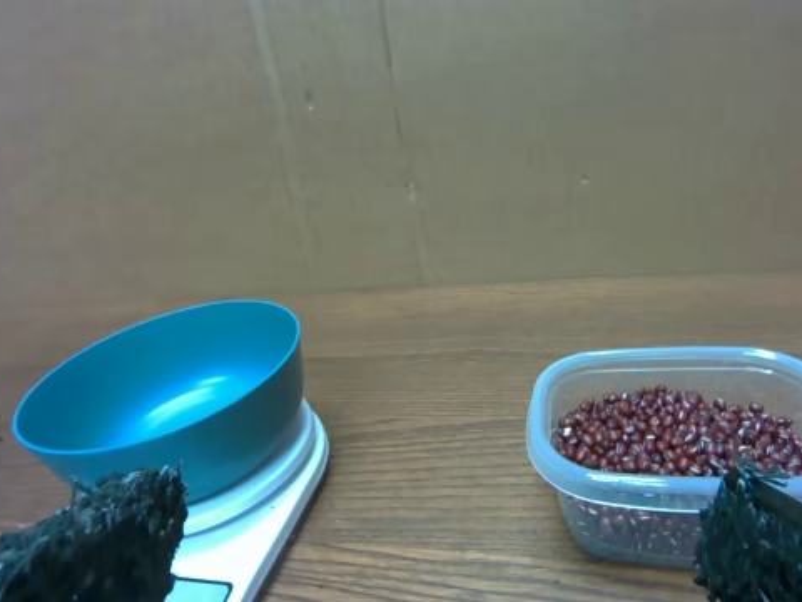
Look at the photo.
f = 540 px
To slide the blue bowl located at (179, 392) toward the centre of the photo, which side of it should you push on, left or right? -> Left
If you guide a person facing the camera toward the blue bowl located at (179, 392) by clock directions, with 12 straight ahead, is it closer to 9 o'clock or 3 o'clock? -> 3 o'clock
